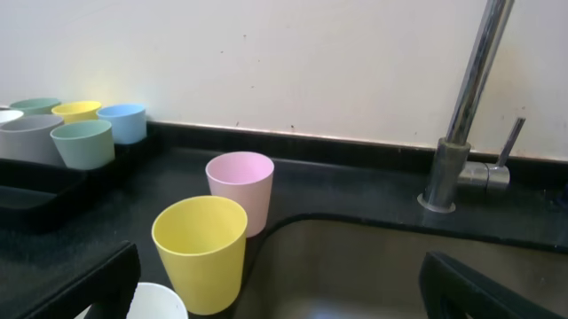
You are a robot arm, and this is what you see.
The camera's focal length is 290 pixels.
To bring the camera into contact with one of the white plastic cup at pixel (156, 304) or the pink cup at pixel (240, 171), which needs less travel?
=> The white plastic cup
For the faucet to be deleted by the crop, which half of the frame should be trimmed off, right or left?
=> Right
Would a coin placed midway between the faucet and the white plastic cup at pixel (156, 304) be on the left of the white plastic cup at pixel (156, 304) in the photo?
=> No
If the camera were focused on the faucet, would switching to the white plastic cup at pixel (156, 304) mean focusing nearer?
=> Yes
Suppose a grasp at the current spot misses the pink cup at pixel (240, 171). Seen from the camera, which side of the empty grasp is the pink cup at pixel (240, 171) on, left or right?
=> Left
